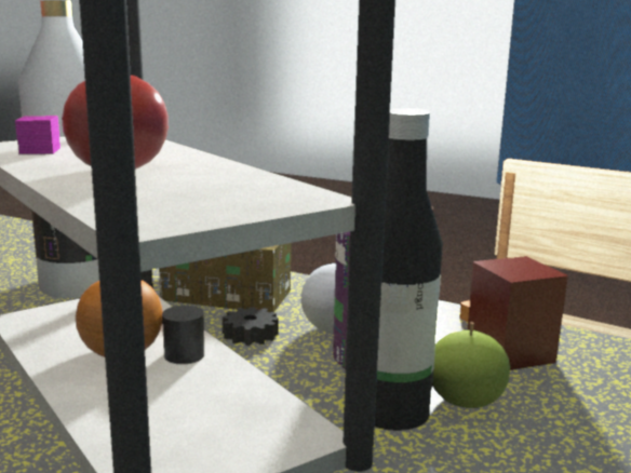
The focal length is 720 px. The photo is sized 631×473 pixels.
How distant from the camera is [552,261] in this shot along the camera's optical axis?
1918 mm

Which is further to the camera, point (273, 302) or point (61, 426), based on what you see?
point (273, 302)

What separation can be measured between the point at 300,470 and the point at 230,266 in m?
0.310

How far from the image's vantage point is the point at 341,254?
0.602 meters

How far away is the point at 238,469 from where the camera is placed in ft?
1.510

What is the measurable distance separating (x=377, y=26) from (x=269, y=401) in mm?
286

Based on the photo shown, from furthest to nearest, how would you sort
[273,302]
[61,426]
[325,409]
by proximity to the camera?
[273,302] → [325,409] → [61,426]

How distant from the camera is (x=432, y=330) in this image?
1.747ft

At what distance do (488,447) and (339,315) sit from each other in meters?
0.162

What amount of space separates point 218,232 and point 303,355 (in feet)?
0.963

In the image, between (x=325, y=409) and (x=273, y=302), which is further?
(x=273, y=302)

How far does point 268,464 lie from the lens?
0.466m

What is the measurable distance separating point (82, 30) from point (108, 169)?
2.47 inches

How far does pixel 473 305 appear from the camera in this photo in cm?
67.1

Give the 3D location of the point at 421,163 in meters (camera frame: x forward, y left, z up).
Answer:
(0.504, -0.073, 0.050)

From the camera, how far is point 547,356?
653mm

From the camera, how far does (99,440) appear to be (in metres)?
0.486

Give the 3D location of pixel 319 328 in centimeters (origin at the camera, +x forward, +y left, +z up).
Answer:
(69.6, -0.4, -8.9)

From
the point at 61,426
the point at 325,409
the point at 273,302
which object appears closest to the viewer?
the point at 61,426

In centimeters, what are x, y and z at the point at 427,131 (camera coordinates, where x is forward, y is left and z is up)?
(50.1, -7.6, 7.2)

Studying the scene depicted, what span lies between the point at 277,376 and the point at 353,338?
17.2 centimetres

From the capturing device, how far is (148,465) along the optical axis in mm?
387
